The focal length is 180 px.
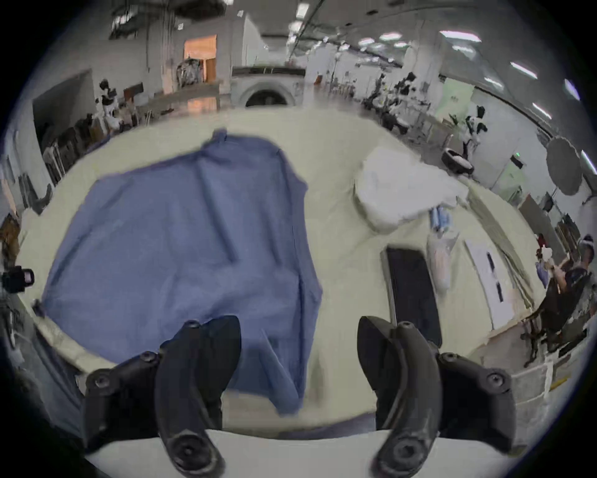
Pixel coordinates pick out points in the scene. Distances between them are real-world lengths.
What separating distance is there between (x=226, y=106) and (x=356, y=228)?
154.0cm

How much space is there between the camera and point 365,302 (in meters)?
0.203

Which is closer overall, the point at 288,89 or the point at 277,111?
the point at 277,111

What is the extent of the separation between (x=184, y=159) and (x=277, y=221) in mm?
325

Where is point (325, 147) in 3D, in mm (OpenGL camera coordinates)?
(77, 261, -456)

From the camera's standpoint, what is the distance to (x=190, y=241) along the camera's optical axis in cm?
23.6

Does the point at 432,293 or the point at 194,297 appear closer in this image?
the point at 194,297

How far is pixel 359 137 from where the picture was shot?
1.869 feet

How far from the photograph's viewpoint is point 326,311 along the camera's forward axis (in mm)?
194

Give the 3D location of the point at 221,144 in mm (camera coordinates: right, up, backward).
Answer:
(-186, 229, -365)

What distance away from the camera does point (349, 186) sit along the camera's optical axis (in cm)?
34.2

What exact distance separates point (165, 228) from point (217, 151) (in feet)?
0.726

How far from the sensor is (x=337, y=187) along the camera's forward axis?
1.103 feet

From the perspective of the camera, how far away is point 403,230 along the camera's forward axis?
0.285 m

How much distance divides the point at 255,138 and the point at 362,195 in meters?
0.318

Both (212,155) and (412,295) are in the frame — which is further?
(212,155)

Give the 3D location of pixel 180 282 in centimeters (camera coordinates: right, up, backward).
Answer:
(-15.4, -5.6, -19.4)

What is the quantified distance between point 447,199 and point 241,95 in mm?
1509

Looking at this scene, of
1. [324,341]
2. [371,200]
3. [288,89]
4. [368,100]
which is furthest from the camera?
[368,100]

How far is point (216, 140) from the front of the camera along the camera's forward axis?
360 millimetres

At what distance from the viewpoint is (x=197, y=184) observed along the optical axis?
312 millimetres

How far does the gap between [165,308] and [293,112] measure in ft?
2.927

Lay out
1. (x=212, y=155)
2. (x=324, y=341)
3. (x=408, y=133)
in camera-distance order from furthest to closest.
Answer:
(x=408, y=133) > (x=212, y=155) > (x=324, y=341)
